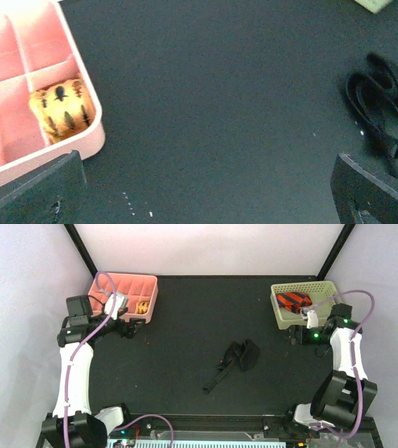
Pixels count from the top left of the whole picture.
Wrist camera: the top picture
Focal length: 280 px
Report fingertip-to-pink tray near [10, 81] range.

roughly 344 mm

